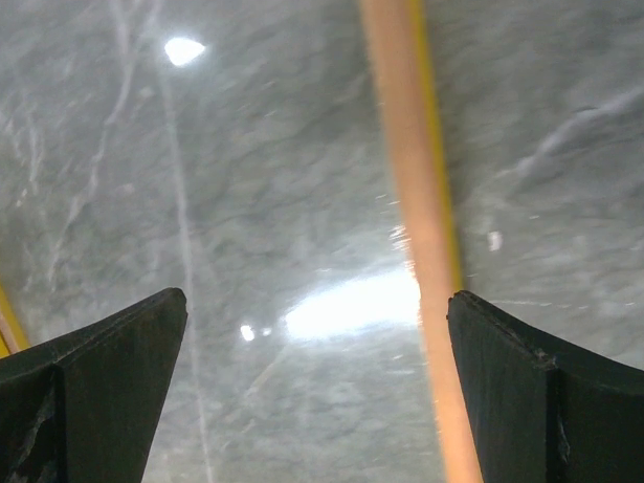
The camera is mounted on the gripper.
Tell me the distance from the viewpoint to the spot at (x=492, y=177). ~17.7 cm
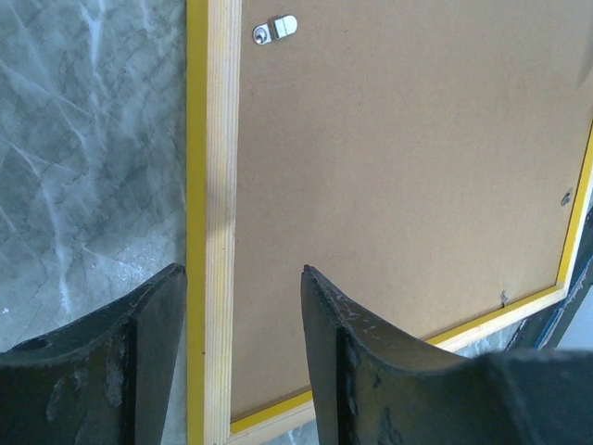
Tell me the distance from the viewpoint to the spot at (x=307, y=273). ~13.4 cm
